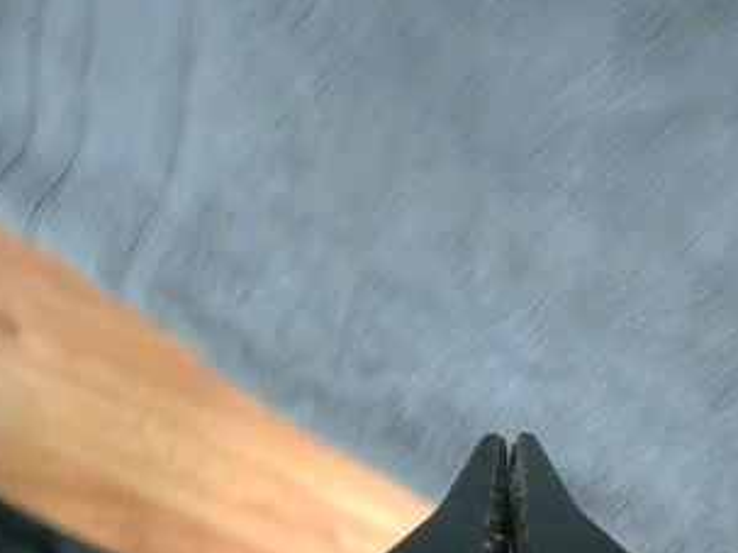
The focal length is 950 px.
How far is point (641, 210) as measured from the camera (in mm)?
231

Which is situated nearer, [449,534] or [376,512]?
[449,534]

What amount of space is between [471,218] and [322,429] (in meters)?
0.101

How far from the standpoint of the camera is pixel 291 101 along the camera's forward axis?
277 millimetres

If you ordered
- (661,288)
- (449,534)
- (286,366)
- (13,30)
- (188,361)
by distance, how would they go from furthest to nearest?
(188,361) → (13,30) → (286,366) → (661,288) → (449,534)

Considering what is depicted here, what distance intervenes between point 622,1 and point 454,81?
4.7 cm

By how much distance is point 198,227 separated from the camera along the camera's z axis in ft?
1.058

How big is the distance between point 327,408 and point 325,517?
0.077m

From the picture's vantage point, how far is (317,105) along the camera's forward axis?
0.272m

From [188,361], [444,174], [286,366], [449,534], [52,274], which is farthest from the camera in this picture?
[52,274]

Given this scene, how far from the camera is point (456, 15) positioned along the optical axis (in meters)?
0.240

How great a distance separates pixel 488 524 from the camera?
10.1 centimetres

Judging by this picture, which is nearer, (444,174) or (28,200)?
(444,174)

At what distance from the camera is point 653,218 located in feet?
0.753

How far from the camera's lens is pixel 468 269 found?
0.262 metres

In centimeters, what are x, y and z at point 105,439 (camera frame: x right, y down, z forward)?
(-11.6, 7.4, 44.3)

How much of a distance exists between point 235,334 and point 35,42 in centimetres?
12.0

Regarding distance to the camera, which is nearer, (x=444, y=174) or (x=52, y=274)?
(x=444, y=174)

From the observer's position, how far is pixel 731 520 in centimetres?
23.9

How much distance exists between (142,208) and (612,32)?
178 mm

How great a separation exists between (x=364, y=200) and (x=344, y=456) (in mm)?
117

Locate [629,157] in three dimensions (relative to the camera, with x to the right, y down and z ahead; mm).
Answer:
(65, -30, 229)

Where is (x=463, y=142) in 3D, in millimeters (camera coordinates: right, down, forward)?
(25, -35, 249)
